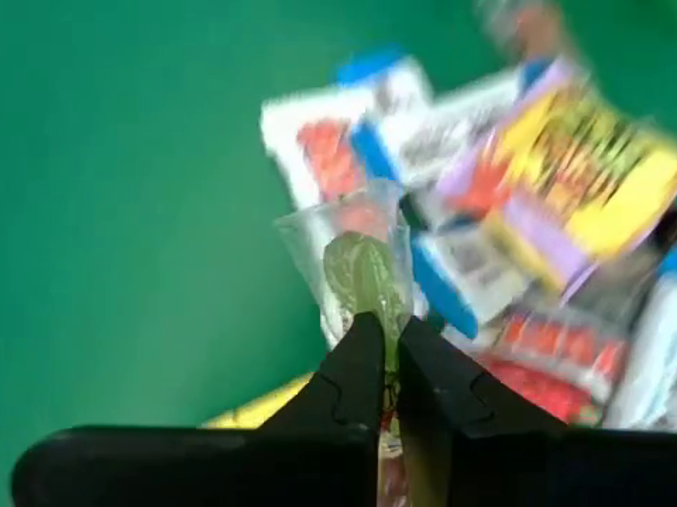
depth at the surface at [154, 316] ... 18.3cm
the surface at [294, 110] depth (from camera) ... 19.0cm
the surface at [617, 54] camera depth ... 21.7cm
